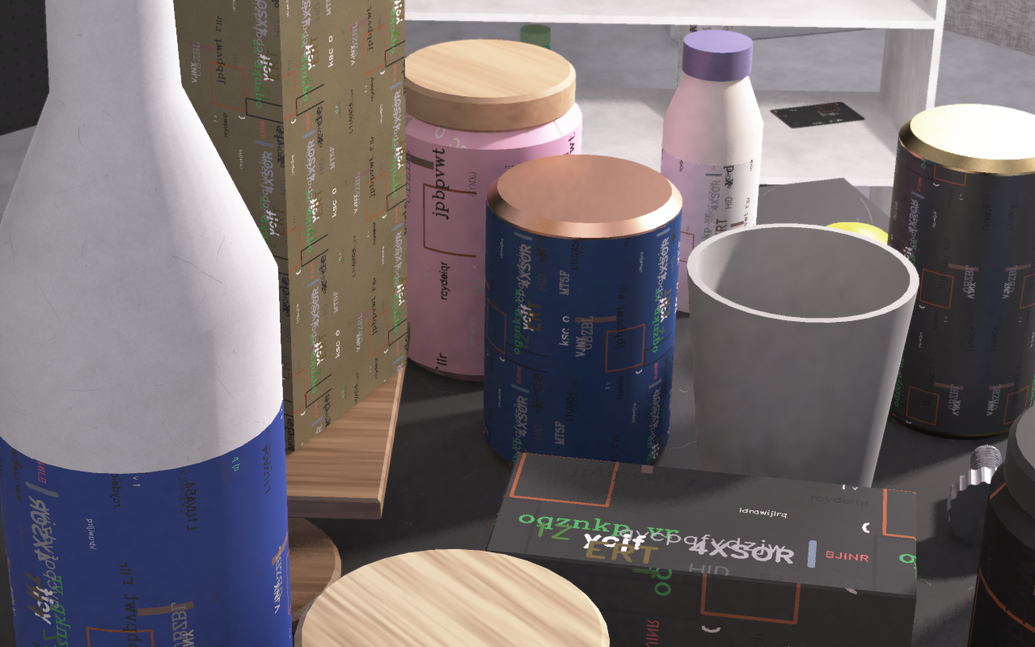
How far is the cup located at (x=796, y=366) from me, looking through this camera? 69.5 cm.
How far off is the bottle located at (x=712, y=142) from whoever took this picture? 90.4 cm.
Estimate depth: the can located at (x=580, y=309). 77.0 cm.
